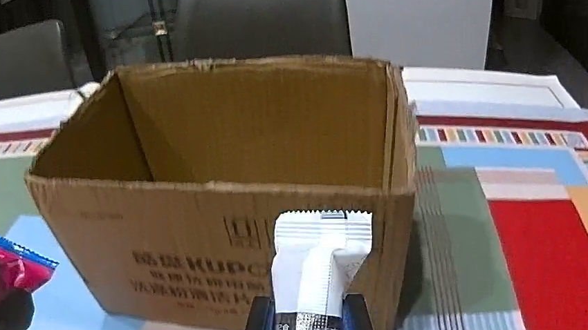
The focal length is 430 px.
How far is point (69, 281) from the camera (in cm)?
34.9
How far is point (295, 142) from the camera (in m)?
0.35
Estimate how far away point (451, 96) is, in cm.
56.4
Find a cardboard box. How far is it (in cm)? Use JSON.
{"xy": [163, 186], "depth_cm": 20.7}
